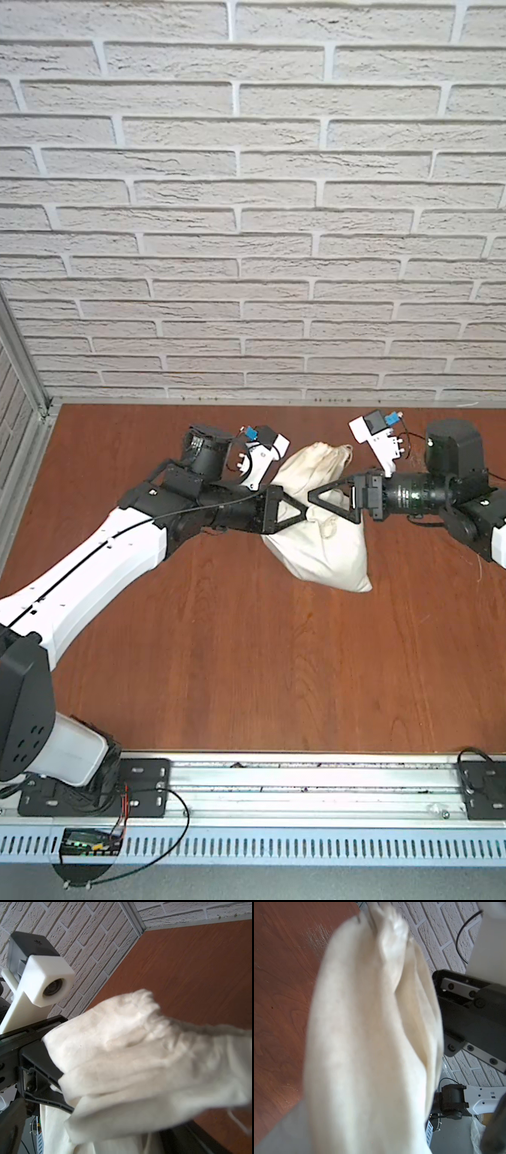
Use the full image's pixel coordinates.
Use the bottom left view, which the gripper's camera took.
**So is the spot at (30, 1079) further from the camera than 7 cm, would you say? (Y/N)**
Y

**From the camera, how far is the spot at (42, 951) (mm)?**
92 mm

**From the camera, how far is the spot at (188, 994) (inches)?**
16 in

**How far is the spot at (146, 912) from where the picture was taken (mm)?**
632 mm

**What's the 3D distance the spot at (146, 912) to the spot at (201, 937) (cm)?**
30 cm

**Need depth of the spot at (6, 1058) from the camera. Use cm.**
10 cm

